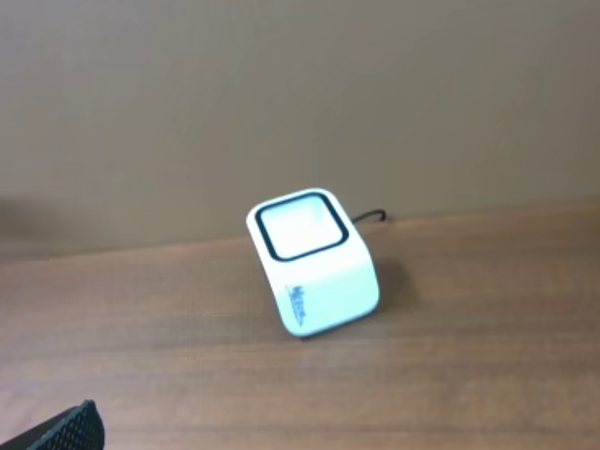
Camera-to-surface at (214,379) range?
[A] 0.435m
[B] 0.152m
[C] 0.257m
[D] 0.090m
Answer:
[A]
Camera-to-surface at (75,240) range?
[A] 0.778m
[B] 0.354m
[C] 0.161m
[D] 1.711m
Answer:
[A]
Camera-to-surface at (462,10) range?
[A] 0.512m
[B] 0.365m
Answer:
[A]
